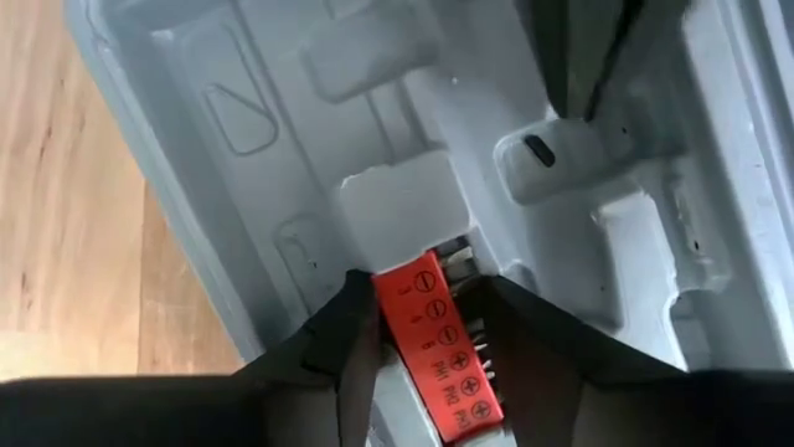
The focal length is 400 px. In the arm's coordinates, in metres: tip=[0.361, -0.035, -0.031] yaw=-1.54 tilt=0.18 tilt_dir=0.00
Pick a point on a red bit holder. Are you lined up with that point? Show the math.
Red bit holder: pixel (434, 335)
Spot straight below the gripper: (436, 292)
Offset right in the image ≈ -0.001 m
Offset up in the image ≈ -0.007 m
Image right, in the arm's axes = (cos(yaw), sin(yaw)) = (cos(-1.54), sin(-1.54)) = (0.031, -1.000)
Image up, in the arm's axes = (-sin(yaw), cos(yaw)) = (1.000, 0.031)
Move = offset right × image right + offset up × image up = -0.001 × (0.031, -1.000) + (-0.007) × (1.000, 0.031) = (-0.007, 0.001) m
Goal = tip + move = (0.361, -0.035) + (-0.007, 0.001) = (0.354, -0.034) m
Distance to move = √((-0.007)² + 0.001²) = 0.007 m
Lined up (within 0.02 m)? 0.007 < 0.02, so yes
